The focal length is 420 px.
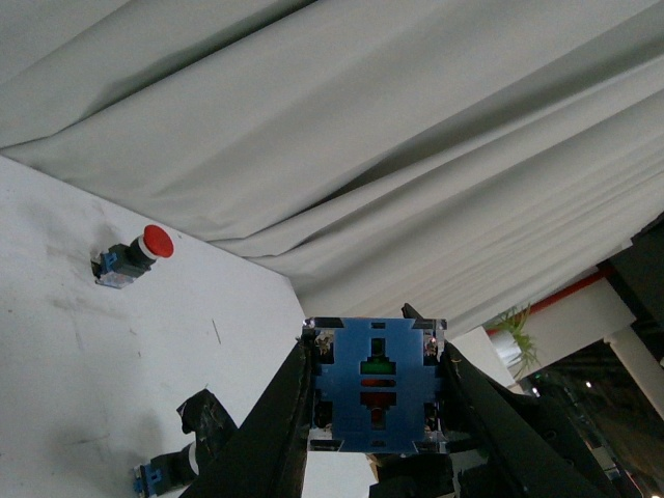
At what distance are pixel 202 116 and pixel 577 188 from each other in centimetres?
94.4

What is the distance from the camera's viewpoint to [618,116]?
82.1cm

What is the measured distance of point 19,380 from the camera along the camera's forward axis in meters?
0.297

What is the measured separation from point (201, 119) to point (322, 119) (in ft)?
0.499

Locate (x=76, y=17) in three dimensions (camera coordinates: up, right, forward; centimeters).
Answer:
(15.9, -17.0, 27.3)

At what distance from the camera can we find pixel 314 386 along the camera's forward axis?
0.300 ft

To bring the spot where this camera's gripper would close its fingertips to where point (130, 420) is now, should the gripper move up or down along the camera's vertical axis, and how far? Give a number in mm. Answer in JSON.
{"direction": "down", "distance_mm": 126}

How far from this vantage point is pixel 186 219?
595 mm

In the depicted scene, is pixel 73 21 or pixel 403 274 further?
pixel 403 274

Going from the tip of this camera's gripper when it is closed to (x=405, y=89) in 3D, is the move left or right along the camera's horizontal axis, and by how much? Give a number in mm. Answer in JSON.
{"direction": "right", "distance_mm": 81}

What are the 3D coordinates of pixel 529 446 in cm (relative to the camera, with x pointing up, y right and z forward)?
(-3.1, 3.2, 6.7)

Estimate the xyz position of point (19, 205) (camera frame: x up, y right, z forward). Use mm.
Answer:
(45, -287, 376)

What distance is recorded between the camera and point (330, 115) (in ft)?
1.653

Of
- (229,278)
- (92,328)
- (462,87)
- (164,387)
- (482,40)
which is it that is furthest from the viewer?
(229,278)

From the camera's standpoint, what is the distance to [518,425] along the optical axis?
72mm

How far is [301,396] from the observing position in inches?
3.07

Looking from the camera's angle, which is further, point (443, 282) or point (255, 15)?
point (443, 282)

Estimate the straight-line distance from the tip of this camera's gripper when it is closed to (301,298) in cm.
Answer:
96.4

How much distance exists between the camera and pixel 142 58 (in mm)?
332

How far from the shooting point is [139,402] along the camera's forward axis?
1.269ft

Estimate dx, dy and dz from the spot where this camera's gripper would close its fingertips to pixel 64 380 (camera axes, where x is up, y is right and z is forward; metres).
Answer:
(-0.079, -0.223, 0.227)

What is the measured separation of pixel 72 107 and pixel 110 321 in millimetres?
200

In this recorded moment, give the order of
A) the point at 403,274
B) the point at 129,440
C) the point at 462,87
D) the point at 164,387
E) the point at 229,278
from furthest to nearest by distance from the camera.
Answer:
the point at 403,274 > the point at 229,278 > the point at 462,87 > the point at 164,387 > the point at 129,440

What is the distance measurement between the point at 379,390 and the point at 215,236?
0.620 m

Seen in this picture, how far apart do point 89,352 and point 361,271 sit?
0.712 m

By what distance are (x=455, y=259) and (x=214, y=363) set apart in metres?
0.754

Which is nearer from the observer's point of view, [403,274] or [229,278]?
[229,278]
